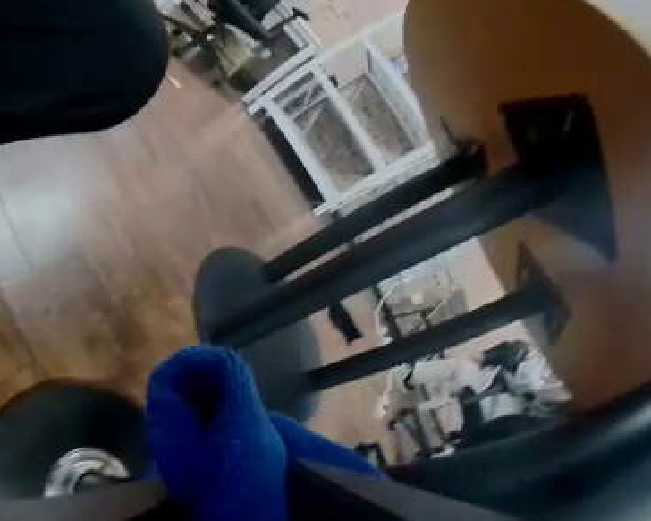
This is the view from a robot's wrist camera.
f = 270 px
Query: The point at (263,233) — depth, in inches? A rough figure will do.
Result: Roughly 44in.
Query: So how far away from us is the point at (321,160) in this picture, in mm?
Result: Roughly 2625mm.
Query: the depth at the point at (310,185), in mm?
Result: Roughly 2325mm.
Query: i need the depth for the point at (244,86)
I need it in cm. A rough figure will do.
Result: Roughly 255cm.
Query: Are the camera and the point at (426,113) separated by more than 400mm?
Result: Yep.
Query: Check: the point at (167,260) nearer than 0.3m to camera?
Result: Nope.
